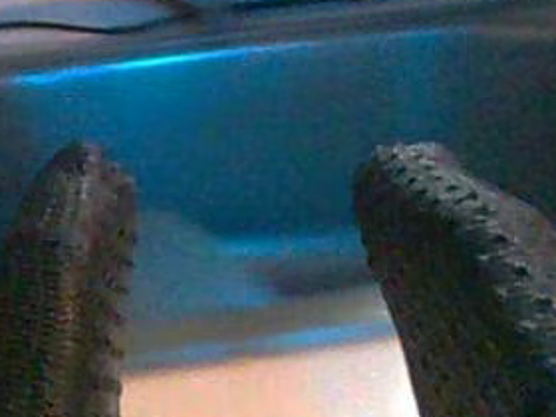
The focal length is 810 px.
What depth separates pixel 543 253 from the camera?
7.6cm

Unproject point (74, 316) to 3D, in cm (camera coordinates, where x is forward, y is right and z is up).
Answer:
(6.9, -1.8, -0.9)

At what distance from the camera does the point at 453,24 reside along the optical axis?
0.579 metres

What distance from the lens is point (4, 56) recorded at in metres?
0.569

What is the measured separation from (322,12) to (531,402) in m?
0.588

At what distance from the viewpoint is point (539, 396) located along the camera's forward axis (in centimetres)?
6.6

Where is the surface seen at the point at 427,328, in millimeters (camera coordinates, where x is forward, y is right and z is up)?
(87, 15, -12)

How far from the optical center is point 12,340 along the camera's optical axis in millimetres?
67

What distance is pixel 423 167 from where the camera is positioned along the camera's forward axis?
9.6 centimetres

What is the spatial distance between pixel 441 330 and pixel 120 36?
54.6 cm

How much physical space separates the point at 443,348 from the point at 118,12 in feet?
1.867

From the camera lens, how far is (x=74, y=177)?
3.56 inches

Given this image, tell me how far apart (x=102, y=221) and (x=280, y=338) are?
0.421ft

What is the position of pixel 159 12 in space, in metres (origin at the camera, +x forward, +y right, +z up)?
(0.613, -0.093, 0.153)

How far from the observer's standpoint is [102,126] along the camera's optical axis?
55.4 centimetres

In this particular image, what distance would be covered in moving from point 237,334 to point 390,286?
0.115 metres

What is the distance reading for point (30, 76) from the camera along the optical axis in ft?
1.750

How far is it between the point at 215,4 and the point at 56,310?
1.784 ft
